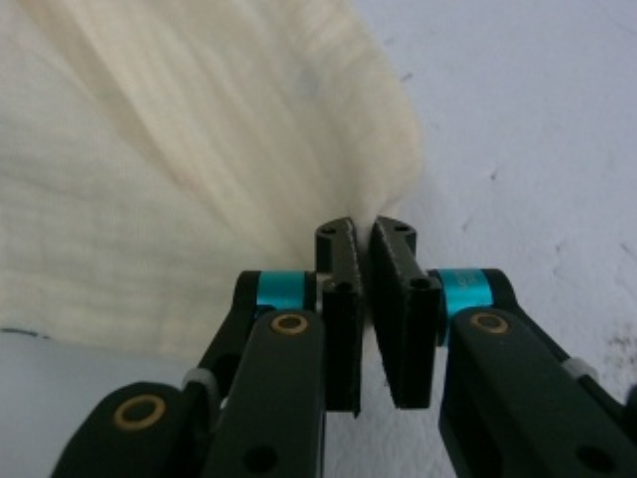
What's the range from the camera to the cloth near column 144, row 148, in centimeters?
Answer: The cloth near column 144, row 148 sits about 11.0 cm away.
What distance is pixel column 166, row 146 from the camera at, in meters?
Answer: I'd say 0.111 m.
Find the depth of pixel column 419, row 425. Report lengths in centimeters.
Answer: The depth is 11.2 cm.
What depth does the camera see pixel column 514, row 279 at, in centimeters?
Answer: It's roughly 12.4 cm from the lens.
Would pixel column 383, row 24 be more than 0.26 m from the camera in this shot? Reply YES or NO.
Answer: NO
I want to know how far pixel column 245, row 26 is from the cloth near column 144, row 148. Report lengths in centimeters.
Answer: 4.6 cm or so.
